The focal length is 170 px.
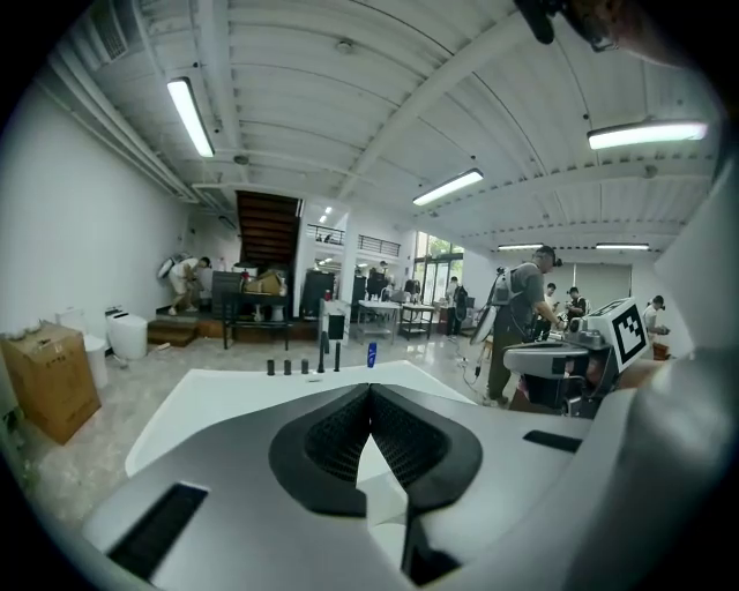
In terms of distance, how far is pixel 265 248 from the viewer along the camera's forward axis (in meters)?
4.393

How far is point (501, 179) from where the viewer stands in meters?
2.094

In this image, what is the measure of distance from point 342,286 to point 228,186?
3.058m

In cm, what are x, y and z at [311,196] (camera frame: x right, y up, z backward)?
(-122.5, 198.8, -318.2)

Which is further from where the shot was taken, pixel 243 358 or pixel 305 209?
pixel 305 209

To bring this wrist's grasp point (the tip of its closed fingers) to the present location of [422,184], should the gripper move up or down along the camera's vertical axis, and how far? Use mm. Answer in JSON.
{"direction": "up", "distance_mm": 2042}

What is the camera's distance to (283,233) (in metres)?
4.159

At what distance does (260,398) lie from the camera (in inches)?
30.73

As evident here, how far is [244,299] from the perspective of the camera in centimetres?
229.4

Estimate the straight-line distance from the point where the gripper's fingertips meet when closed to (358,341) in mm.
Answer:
3582

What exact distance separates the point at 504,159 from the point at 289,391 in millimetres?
3387

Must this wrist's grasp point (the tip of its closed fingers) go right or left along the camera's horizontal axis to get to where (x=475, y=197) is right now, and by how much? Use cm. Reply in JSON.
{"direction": "right", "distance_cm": 197.4}

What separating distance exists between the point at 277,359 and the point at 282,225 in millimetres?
3211

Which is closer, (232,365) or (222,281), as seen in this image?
(232,365)

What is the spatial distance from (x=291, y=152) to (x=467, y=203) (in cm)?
328.3

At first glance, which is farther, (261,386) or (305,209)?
(305,209)

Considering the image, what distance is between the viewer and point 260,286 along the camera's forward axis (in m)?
2.791

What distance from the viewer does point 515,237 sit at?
4.152m

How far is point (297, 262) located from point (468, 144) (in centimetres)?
351.3

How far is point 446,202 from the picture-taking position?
10.788ft

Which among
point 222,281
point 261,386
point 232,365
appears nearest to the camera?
point 261,386

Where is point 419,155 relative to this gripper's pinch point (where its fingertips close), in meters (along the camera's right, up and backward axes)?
(0.673, 2.030, -1.936)

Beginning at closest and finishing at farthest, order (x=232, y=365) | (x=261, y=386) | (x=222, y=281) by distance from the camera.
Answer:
(x=261, y=386)
(x=232, y=365)
(x=222, y=281)

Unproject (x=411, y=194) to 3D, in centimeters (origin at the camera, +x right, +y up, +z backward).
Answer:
(80.7, 202.0, -320.2)

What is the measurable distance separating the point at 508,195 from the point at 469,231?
225.6 cm

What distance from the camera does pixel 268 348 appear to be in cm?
267.0

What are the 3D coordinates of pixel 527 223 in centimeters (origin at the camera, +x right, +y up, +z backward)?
(373.6, 171.3, -320.7)
